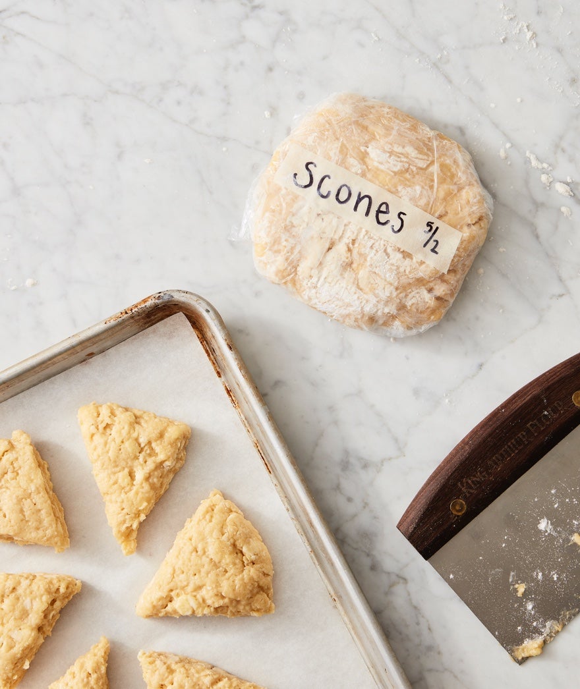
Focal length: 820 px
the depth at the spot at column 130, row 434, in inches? Roughly 19.4in.
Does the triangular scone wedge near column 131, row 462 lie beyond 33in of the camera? nope
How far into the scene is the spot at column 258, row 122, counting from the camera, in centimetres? It's 51.9cm away.
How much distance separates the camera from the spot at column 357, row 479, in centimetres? 51.3cm from the camera.
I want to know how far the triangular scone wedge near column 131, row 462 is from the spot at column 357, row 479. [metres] 0.140m
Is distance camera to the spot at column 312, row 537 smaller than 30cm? nope
